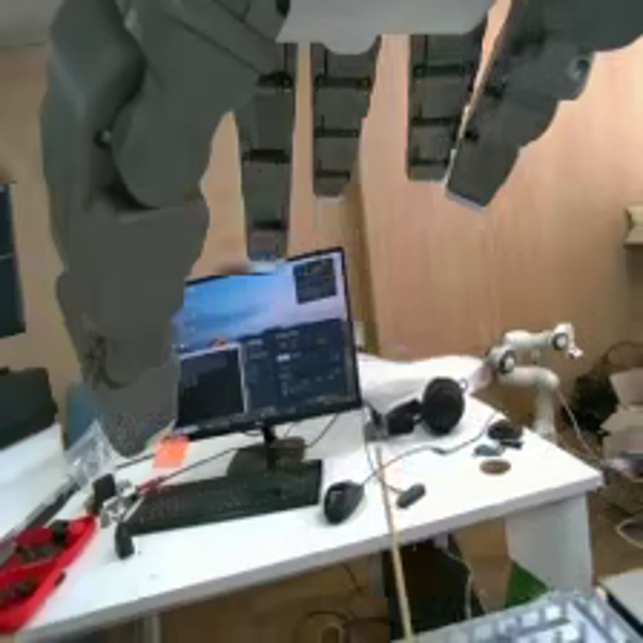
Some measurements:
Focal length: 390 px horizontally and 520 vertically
Q1. How much distance separates the camera from the spot at [486, 228]?
A1. 262 centimeters.

Q2. Given the spot at [549, 213] and the spot at [147, 463], return the one closer to the camera.
A2. The spot at [147, 463].

Q3. What depth does the camera see the spot at [277, 518] at?
A3. 79 centimeters.

Q4. What's the depth to the spot at [377, 612]?
A4. 159 centimeters.

Q5. Depth reading at the spot at [546, 144]?
A5. 268 centimeters.

Q6. What distance is there between the spot at [546, 144] and the spot at [147, 463]?
A6. 282 centimeters.

Q7. If I drew a straight line from the spot at [549, 213] to the spot at [486, 228], how long would it be?
A7. 48 centimeters.

